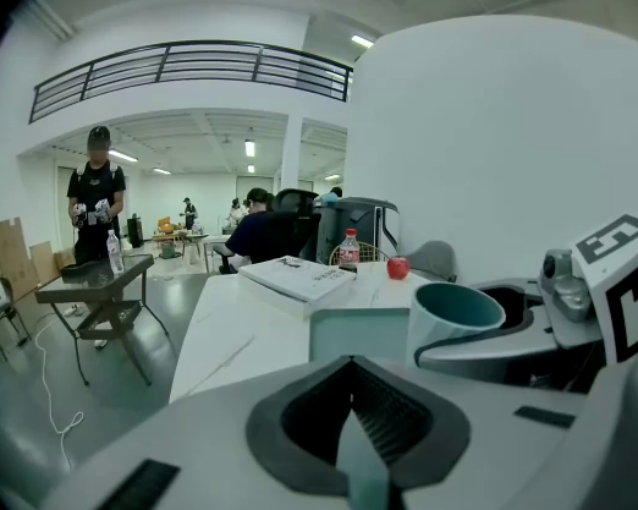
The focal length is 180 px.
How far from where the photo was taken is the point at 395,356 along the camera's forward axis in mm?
247

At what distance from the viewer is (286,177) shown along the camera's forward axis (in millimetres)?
2622

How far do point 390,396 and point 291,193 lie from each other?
3.615 ft

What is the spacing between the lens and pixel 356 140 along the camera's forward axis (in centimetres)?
242.7

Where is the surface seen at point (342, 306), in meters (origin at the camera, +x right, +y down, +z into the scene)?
(0.053, 0.117, 0.407)

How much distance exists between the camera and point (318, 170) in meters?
4.816

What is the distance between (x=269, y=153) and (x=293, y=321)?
5.086 m

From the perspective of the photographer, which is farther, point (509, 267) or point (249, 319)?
point (509, 267)

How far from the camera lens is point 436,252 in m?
1.264

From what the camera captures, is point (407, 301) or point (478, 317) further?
point (407, 301)

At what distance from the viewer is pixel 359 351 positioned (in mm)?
264

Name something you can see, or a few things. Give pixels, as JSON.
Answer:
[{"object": "cup", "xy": [451, 319]}]

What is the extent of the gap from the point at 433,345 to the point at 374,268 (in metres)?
0.606

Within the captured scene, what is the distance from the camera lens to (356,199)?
1401mm

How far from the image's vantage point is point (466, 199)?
3.537ft

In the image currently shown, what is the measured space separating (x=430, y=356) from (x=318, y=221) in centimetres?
128.7

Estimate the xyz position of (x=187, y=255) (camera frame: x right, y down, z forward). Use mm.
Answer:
(-3135, -30, 4044)
